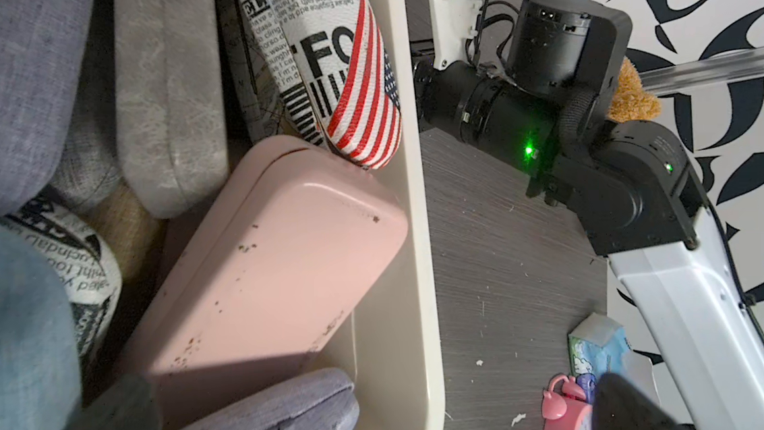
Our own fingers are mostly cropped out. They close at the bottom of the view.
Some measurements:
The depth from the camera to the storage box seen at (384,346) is 9.4 inches.
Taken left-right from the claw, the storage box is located 0.4 inches to the right.
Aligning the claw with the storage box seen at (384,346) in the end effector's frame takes 0.4 inches to the right and 4.2 inches down.
